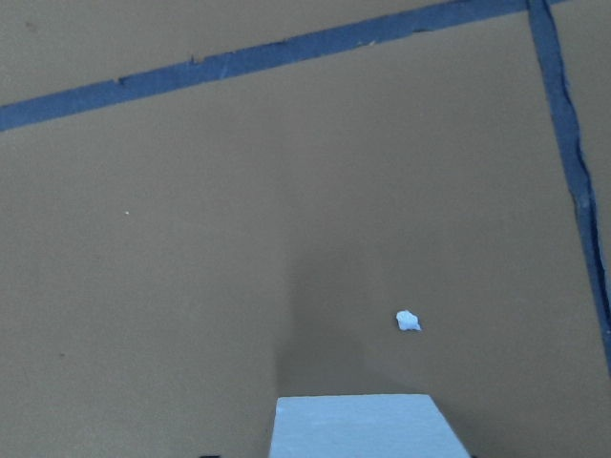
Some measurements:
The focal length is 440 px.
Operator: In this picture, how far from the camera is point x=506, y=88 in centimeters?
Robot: About 17.6 centimetres
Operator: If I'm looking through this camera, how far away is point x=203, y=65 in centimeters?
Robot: About 17.8 centimetres
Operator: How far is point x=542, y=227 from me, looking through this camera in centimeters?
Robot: About 17.6 centimetres
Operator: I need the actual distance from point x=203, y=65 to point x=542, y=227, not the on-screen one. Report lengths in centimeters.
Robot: About 15.0 centimetres
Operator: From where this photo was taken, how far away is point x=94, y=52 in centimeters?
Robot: About 17.9 centimetres
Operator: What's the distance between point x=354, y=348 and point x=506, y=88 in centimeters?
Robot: About 12.0 centimetres
